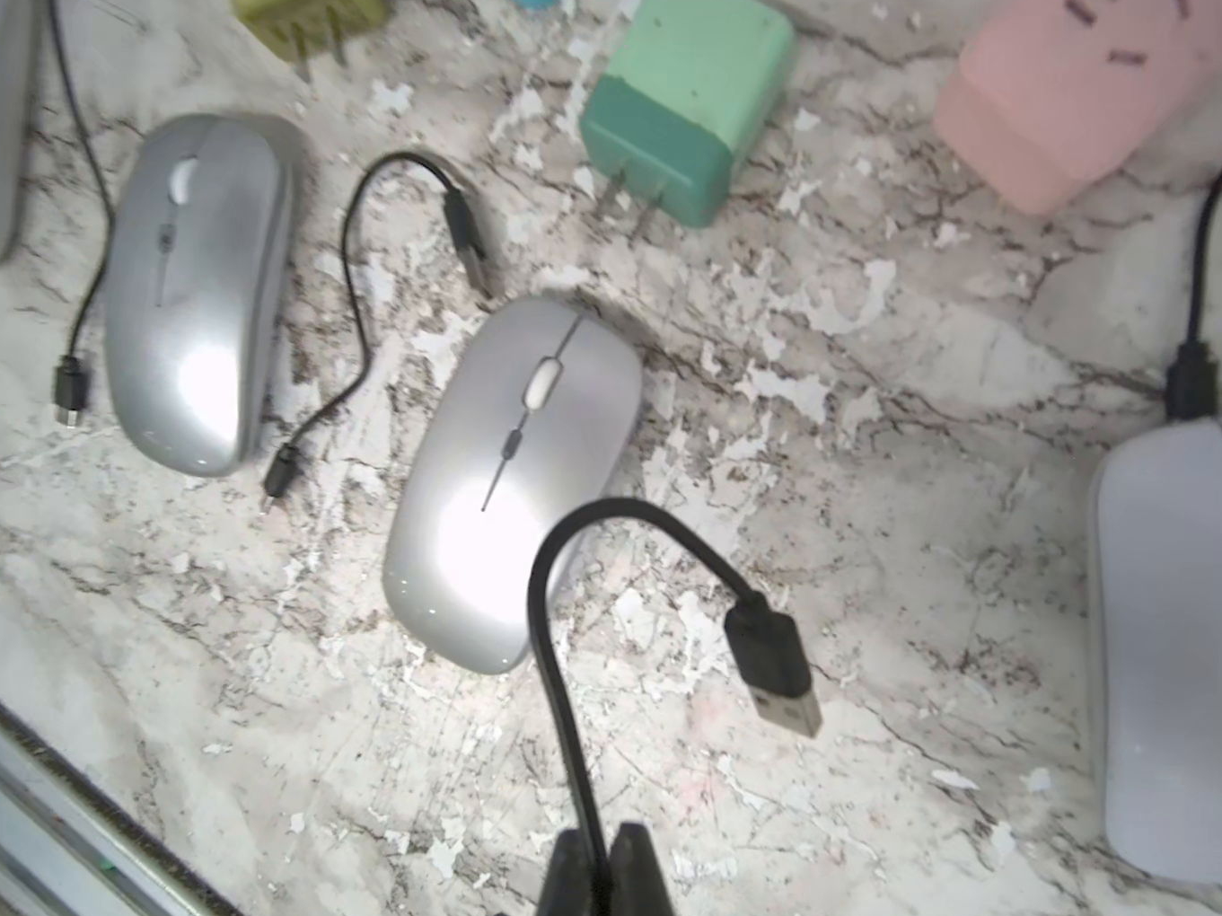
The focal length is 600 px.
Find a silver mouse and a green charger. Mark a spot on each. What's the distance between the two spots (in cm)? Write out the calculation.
Silver mouse: pixel (536, 416), depth ≈ 17.2 cm
Green charger: pixel (685, 93), depth ≈ 15.5 cm
Offset across the image ≈ 8.4 cm
Depth offset = 17.2 − 15.5 = 1.7 cm
Distance = √(offset across the image² + depth offset²) = √(8.4² + 1.7²) = 8.6 cm
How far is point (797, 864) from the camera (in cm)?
18.7
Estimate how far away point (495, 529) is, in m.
0.177
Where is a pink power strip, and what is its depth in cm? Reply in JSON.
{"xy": [1080, 67], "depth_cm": 13.7}
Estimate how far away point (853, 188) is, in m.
0.171
